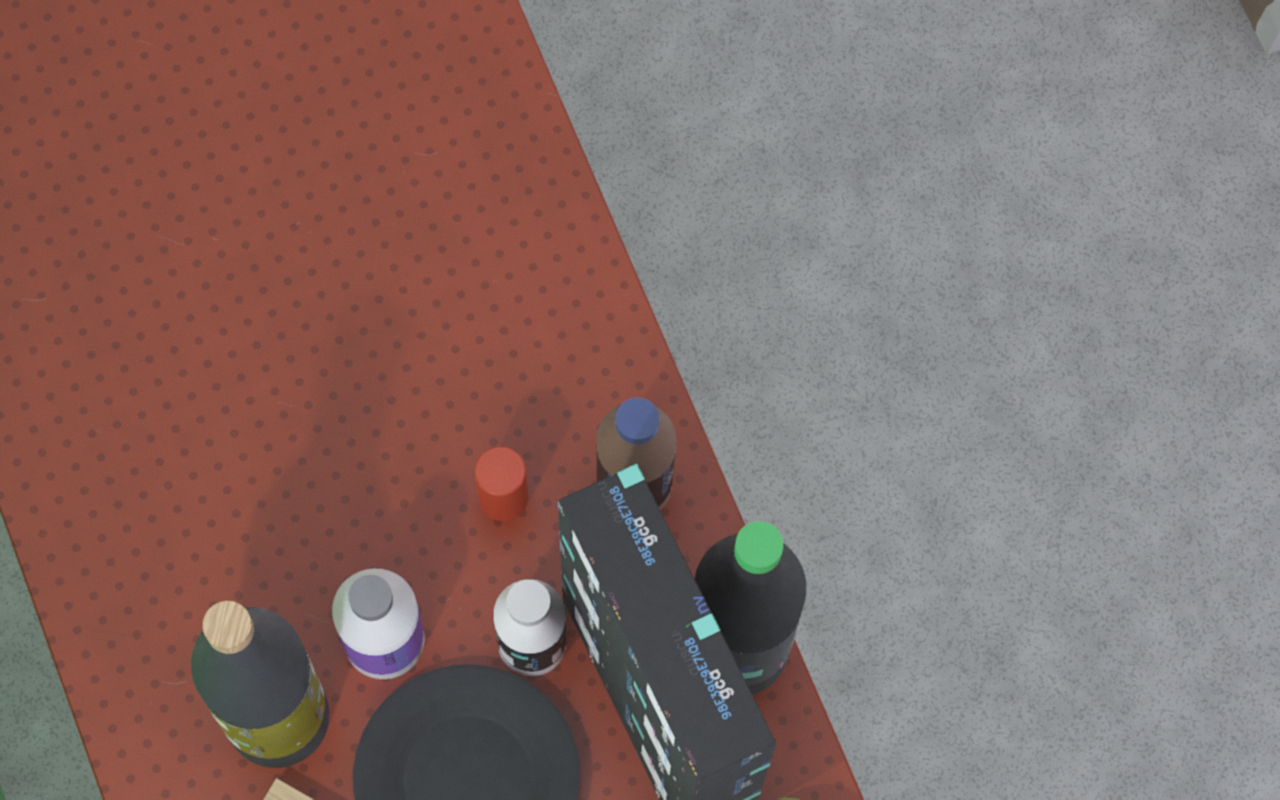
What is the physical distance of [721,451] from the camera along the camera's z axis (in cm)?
315.4

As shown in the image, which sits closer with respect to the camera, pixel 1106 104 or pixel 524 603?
pixel 524 603

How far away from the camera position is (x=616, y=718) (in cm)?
210.4

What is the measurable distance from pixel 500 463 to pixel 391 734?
0.691ft

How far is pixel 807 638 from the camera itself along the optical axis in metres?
3.094

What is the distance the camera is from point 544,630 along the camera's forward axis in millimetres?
2015

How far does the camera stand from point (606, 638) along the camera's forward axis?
194.8 centimetres

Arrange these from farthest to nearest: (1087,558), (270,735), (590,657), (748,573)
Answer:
1. (1087,558)
2. (590,657)
3. (270,735)
4. (748,573)

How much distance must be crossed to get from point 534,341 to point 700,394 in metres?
0.995

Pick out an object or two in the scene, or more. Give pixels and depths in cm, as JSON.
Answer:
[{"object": "cylinder", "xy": [501, 483], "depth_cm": 207.9}]

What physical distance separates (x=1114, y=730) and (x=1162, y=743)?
52 millimetres

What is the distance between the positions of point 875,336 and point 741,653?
126.6cm

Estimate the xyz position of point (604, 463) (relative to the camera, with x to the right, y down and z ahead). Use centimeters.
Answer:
(-2.5, 4.5, 204.4)

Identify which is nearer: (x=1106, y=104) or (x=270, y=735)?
(x=270, y=735)

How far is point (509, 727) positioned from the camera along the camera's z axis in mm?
2096

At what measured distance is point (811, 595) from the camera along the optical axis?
3108mm

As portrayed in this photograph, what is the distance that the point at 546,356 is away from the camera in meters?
2.185

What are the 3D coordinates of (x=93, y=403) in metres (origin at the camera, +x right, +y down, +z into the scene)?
(-0.410, 0.003, 2.169)
